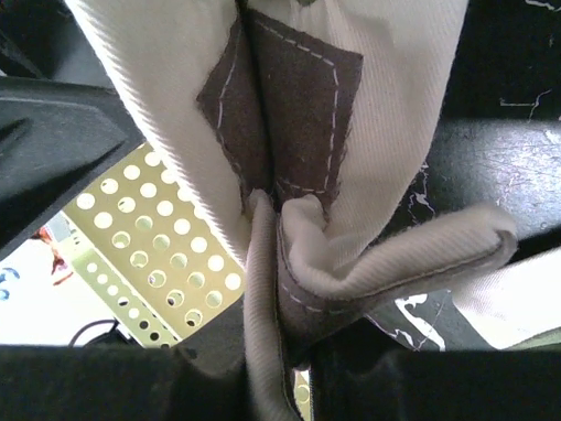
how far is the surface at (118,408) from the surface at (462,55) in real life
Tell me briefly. The Euclidean distance from the surface at (462,55) to the surface at (118,408) measures 126 millimetres.
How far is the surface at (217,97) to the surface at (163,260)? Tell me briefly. The Euclidean distance from the surface at (217,97) to the surface at (163,260) measures 151 millimetres.
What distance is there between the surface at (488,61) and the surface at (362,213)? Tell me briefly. From the surface at (488,61) to the surface at (362,213) it is 59 millimetres.
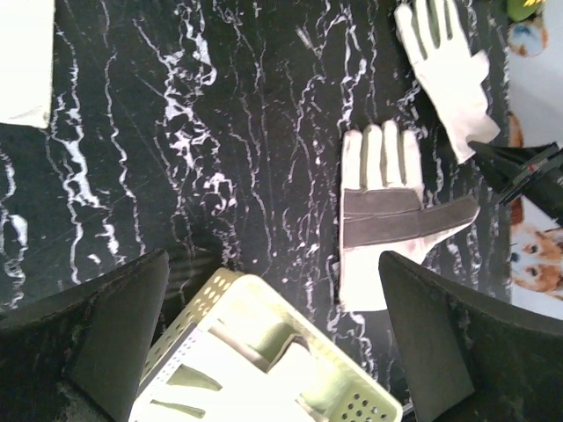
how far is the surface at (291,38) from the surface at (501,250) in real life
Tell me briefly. The Euclidean distance from the surface at (501,250) to the surface at (291,38) measures 550 millimetres.
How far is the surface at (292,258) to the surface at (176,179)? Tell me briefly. The Euclidean distance from the surface at (292,258) to the surface at (176,179) measures 168 millimetres.
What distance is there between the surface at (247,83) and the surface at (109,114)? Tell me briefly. From the surface at (247,83) to the surface at (109,114) it is 148 millimetres.
